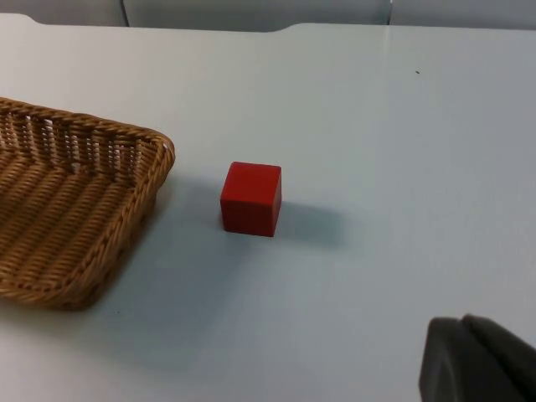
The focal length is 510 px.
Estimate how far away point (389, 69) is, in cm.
67.1
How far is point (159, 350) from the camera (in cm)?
42.2
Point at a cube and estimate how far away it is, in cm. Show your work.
Location: (252, 198)
Edge pixels: (247, 233), (254, 163)
Size in the image = √((254 − 247)² + (233 − 163)²) = 70 px
True size ≈ 6.8 cm
Distance from the camera = focal length × true size ÷ size in the image = 510 × 6.8 ÷ 70 = 49.5 cm
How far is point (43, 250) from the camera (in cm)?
47.6
